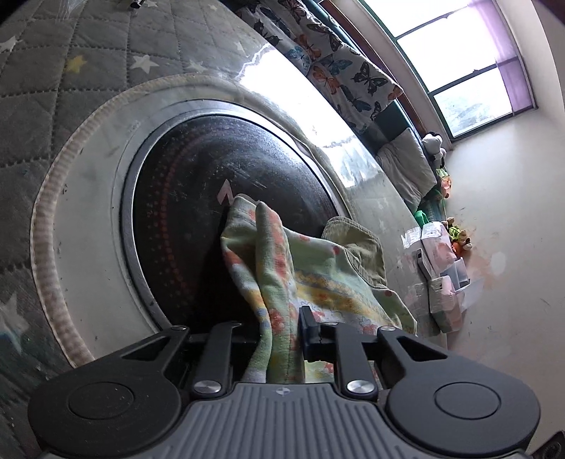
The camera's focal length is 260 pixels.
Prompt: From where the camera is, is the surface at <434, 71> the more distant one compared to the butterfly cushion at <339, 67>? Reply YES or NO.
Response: YES

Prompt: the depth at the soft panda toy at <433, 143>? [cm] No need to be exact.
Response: About 187cm.

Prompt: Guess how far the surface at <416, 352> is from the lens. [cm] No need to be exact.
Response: 8cm or so.

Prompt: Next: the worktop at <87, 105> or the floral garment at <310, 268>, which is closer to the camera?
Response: The worktop, it seems.

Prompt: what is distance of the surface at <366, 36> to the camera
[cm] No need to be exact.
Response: I'd estimate 172cm.

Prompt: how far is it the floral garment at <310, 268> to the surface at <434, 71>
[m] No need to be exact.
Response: The distance is about 2.95m.

